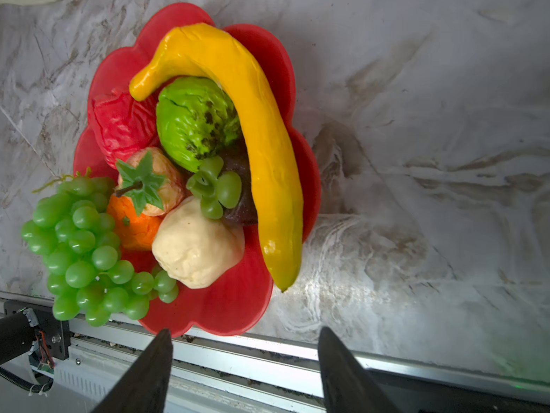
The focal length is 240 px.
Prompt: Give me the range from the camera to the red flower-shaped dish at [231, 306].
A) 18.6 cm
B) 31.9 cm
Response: A

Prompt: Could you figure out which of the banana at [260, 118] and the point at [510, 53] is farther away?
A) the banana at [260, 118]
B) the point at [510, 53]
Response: B

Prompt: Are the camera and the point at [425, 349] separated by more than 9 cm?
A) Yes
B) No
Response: A

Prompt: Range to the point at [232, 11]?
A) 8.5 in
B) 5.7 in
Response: A

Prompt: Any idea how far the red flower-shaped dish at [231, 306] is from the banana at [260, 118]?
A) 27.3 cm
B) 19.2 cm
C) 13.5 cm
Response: C

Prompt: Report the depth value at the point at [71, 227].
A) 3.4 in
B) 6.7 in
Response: B

